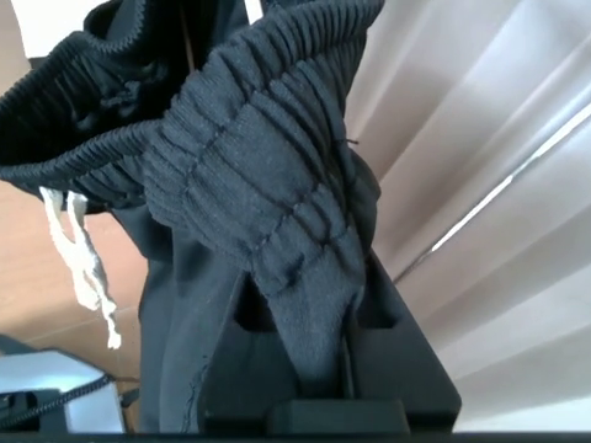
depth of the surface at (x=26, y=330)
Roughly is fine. 1.03 m
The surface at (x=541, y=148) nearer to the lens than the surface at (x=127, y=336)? yes
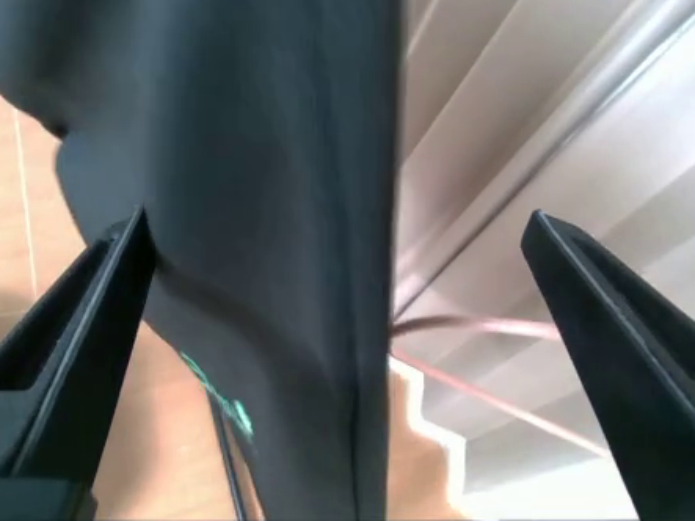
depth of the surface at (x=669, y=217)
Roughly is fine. 0.64 m
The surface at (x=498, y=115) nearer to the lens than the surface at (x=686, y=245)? no
